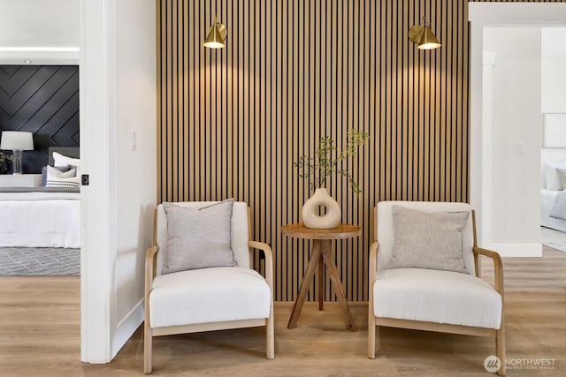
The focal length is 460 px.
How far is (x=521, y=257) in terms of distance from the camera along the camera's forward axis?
5344mm

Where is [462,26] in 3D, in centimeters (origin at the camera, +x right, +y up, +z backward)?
(133, 120, -343)

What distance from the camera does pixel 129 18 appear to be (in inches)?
110

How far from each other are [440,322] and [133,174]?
6.53ft

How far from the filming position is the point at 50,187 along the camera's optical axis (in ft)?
20.5

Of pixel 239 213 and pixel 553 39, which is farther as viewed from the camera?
pixel 553 39

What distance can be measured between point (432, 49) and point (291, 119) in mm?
1163

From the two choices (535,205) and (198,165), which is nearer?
(198,165)

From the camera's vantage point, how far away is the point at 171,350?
2.67 meters

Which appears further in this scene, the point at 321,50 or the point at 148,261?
the point at 321,50

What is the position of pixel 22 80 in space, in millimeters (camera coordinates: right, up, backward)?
(-4167, 1726, -7430)

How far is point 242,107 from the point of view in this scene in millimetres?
3451

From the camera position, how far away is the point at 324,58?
3.44 metres

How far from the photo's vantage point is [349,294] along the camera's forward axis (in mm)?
3506

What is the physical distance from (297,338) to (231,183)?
1248mm

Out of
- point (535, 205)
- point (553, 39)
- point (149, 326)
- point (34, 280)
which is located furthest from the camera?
point (553, 39)

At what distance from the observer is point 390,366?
2432 millimetres

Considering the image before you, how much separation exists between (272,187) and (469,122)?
1535 mm

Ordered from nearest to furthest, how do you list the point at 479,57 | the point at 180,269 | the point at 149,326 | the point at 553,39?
the point at 149,326, the point at 180,269, the point at 479,57, the point at 553,39

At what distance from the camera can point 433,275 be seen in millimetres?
2623

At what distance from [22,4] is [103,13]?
3.37 meters

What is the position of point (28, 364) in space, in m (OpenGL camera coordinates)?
(-1.35, -0.93, -2.46)

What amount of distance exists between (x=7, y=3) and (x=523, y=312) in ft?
18.6
